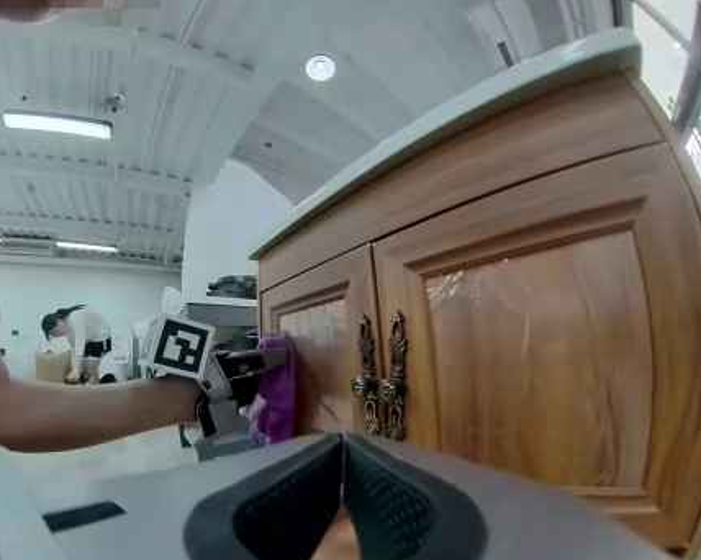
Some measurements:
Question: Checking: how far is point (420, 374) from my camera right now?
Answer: 8.3 inches.

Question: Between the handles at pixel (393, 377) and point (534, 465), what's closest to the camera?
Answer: Point (534, 465).

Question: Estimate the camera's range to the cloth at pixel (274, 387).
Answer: 12.9 inches.

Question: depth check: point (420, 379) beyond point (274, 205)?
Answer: No.

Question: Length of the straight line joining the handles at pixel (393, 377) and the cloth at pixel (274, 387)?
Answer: 7.8 inches.

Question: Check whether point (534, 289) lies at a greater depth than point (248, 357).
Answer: No.

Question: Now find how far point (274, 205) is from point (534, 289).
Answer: 192.0 inches.

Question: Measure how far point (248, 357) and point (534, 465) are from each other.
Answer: 12.7 inches.

